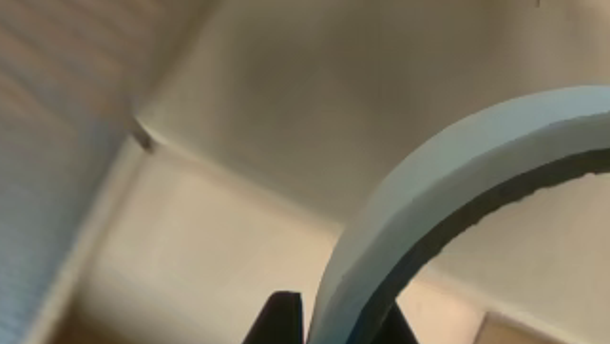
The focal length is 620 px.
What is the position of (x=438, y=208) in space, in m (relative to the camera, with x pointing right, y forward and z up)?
(0.016, 0.074, -0.004)

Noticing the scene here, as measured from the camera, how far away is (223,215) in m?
0.282

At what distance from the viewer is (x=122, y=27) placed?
26.7 cm

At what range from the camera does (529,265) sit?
206mm

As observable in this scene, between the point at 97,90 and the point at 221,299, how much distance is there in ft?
0.350

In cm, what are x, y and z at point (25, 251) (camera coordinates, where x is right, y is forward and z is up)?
(-11.5, 26.3, -3.2)

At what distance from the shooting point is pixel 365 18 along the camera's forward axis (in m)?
0.263

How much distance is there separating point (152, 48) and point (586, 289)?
197 millimetres

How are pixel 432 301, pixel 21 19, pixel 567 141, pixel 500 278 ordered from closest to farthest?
pixel 567 141 → pixel 500 278 → pixel 21 19 → pixel 432 301

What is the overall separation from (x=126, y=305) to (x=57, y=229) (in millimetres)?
44

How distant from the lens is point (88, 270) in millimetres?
269

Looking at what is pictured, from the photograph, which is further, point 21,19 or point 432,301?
point 432,301

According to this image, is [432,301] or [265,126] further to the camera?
[432,301]

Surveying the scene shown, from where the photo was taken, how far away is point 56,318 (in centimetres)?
26.7

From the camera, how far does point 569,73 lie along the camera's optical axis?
24.4 cm

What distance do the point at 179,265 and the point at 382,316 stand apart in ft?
0.693

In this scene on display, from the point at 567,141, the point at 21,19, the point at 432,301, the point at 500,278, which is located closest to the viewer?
the point at 567,141

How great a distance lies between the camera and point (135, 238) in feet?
0.897

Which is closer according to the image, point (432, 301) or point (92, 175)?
point (92, 175)

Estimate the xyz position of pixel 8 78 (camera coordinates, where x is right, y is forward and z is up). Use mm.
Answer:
(-123, 258, 39)

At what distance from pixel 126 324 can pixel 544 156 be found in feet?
0.780

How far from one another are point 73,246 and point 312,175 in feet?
0.345

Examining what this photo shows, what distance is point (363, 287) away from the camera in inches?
3.02
